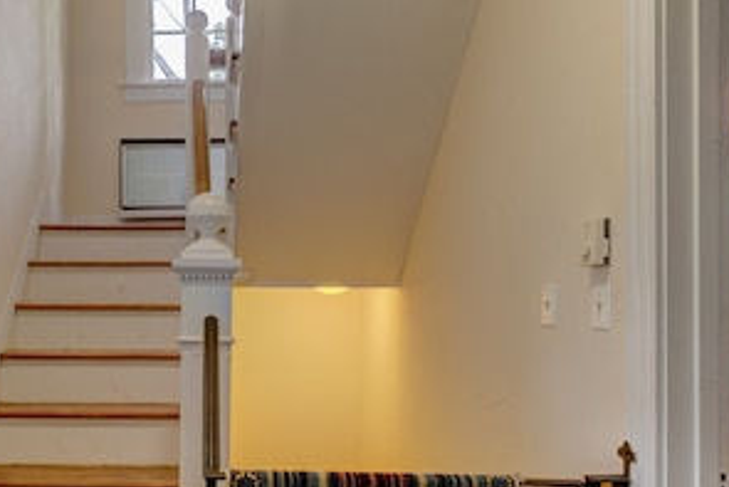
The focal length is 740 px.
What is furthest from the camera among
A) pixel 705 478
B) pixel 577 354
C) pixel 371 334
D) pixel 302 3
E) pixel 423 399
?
pixel 371 334

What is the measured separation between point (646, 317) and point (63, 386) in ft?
6.79

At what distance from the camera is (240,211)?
339cm

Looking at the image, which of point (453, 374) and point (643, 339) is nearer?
point (643, 339)

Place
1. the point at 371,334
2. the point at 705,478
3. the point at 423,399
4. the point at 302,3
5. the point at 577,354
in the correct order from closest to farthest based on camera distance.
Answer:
the point at 705,478 < the point at 577,354 < the point at 302,3 < the point at 423,399 < the point at 371,334

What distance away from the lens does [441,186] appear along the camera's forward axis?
10.2 feet

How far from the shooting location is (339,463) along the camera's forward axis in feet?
15.0

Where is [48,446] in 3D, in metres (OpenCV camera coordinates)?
(-1.13, 0.72, 2.44)

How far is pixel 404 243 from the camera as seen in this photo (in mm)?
3564

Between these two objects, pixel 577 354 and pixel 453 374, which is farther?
pixel 453 374

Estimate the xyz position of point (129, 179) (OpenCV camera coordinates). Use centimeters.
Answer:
(-158, -44, 486)

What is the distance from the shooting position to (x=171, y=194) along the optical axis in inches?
194

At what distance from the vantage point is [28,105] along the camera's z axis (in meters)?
3.53

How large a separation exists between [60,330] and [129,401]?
51 cm

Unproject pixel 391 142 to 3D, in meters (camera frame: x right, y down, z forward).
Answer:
(0.08, -0.39, 3.11)

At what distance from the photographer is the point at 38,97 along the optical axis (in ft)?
12.4

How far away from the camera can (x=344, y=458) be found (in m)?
4.61

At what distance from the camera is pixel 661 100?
1.68 meters

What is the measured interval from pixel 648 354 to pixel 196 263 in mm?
1113

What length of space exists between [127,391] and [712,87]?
2.10 m

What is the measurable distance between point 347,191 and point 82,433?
1514 millimetres

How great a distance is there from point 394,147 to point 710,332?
1667 mm
